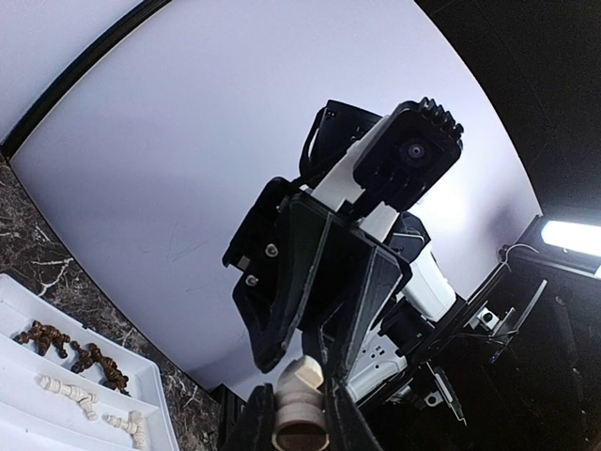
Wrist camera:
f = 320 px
Q1. dist the spot at [532, 251] to the spot at [506, 211] in metres?
A1. roughly 0.14 m

Q2. Between the spot at [88, 178] and the spot at [503, 389], which is at greater depth?
A2. the spot at [503, 389]

Q3. The spot at [472, 266] nearer to the lens than the spot at [349, 48]? Answer yes or no.
A3. no

Q4. I'd like the distance from the camera to the spot at [532, 251]. Measure in metres.
A4. roughly 0.62 m

Q5. Camera-to-spot at [506, 211] range in metres?
A5. roughly 0.72 m

Q6. If I'm looking through this camera, how far away is the spot at [263, 54] in metres?
A6. roughly 0.60 m

